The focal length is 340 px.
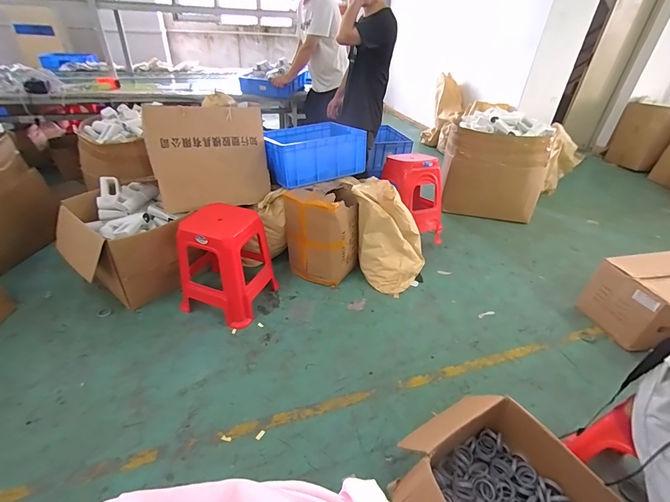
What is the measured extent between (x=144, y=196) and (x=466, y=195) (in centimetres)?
213.2

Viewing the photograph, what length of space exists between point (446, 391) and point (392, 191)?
97.6cm

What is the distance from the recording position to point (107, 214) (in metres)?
1.834

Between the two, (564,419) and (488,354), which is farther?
(488,354)

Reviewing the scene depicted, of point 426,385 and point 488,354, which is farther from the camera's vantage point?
point 488,354

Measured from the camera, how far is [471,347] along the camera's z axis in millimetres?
1589

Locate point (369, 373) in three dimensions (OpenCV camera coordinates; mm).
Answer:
(148, 519, 1436)

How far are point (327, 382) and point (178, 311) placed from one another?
868 mm

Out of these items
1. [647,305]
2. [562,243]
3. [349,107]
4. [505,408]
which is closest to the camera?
[505,408]

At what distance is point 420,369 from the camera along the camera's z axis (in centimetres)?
147.2

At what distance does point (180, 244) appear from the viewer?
1.521m

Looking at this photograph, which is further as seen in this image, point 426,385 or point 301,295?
point 301,295

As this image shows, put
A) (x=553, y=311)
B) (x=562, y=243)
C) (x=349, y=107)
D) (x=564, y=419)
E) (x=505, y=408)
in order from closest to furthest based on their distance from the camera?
(x=505, y=408)
(x=564, y=419)
(x=553, y=311)
(x=349, y=107)
(x=562, y=243)

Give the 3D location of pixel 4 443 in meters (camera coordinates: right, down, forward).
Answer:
(-1.285, 0.747, 1.313)

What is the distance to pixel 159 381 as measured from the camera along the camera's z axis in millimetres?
1414

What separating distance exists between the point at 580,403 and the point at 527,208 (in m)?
1.509

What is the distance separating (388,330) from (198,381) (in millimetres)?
879

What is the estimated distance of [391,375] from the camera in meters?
1.424

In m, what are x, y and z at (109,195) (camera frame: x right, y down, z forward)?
(-1.232, -0.301, 1.845)

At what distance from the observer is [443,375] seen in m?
1.450

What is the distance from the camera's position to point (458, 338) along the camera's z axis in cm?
164.3

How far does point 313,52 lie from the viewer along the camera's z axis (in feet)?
7.652

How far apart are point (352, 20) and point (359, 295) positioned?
4.563ft
